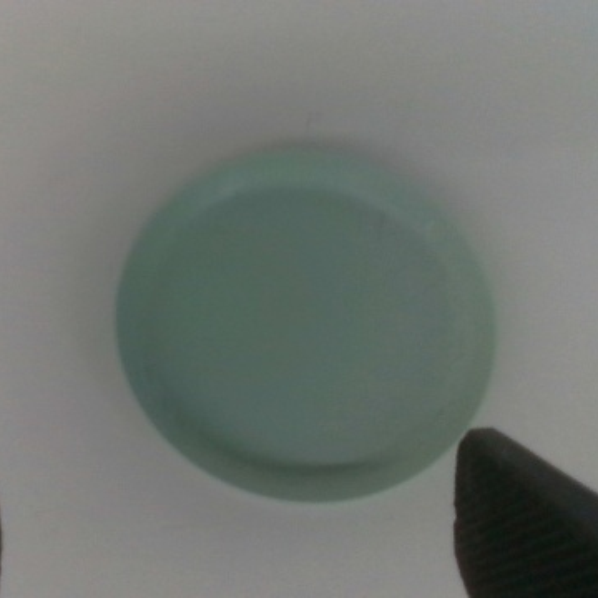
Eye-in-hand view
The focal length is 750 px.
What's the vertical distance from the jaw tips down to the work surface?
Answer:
around 23.6 cm
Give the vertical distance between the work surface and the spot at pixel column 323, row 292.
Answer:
around 0.0 cm
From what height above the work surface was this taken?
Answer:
around 35.8 cm
